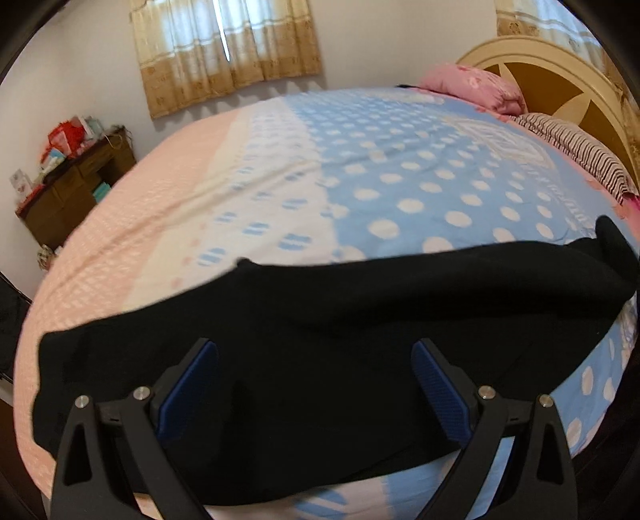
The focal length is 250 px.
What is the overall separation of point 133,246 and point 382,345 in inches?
12.56

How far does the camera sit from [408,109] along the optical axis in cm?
61.6

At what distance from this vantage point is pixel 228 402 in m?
0.124

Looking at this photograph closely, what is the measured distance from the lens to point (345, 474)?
0.097 m

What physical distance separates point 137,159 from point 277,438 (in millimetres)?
2622

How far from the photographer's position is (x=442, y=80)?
843 millimetres

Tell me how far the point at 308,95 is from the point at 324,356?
4.260ft

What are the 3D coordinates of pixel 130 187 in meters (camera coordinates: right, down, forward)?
(-0.450, -0.209, 0.456)

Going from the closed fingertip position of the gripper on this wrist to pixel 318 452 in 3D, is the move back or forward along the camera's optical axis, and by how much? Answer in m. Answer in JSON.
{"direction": "back", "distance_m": 0.025}

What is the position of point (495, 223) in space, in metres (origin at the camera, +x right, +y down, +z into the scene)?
(0.211, -0.056, 0.221)

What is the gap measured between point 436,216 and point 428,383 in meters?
0.205

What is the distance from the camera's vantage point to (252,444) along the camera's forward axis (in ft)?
0.357

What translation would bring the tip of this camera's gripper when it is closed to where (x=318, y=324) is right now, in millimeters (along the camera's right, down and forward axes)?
(4, -2, 22)

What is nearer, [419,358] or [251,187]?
[419,358]

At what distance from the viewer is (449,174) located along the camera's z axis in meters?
0.302

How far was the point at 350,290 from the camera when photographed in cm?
16.4

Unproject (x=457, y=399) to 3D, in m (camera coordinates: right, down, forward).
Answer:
(0.048, 0.042, 0.063)

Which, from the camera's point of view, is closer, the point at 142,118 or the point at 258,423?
the point at 258,423

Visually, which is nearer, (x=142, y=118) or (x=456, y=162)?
(x=456, y=162)

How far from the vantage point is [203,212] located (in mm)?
295

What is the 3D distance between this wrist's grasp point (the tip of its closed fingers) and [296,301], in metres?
0.039

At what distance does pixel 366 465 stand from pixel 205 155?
1.970ft

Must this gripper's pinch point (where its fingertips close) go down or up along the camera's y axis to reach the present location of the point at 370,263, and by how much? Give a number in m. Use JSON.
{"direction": "up", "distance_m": 0.042}

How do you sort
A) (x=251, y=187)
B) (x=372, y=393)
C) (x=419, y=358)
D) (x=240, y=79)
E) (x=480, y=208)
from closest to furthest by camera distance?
(x=419, y=358), (x=372, y=393), (x=480, y=208), (x=251, y=187), (x=240, y=79)

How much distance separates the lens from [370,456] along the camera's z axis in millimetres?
102

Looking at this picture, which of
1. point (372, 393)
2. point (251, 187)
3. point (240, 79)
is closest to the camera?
point (372, 393)

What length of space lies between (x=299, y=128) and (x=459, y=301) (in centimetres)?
53.5
